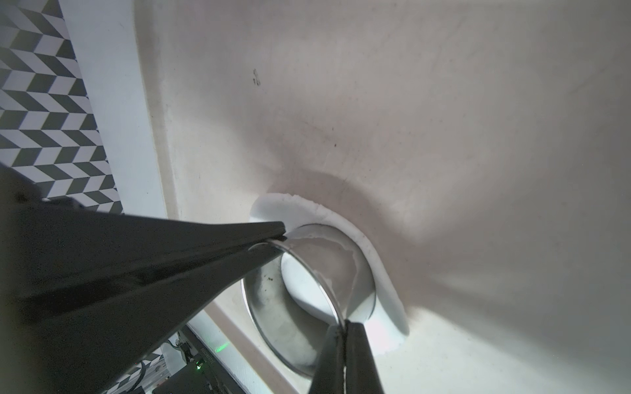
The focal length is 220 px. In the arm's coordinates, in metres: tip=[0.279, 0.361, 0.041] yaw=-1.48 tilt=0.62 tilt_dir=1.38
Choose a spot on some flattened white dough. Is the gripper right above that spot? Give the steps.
Flattened white dough: pixel (382, 279)
Going straight down, the gripper lands at: (352, 308)
Error right in the image ≈ 0.009 m
Error up in the image ≈ 0.011 m
Image right, in the arm's axes = (cos(yaw), sin(yaw)) = (cos(-1.48), sin(-1.48)) = (0.091, -0.996)
Image up, in the arm's axes = (-sin(yaw), cos(yaw)) = (0.996, 0.091)
Move = error right × image right + error up × image up = 0.009 × (0.091, -0.996) + 0.011 × (0.996, 0.091) = (0.012, -0.008) m
Goal = tip + move = (0.279, 0.361) + (0.012, -0.008) = (0.291, 0.353) m
Distance to move = √(0.012² + (-0.008)²) = 0.014 m
Lined up (within 0.02 m)? 0.014 < 0.02, so yes
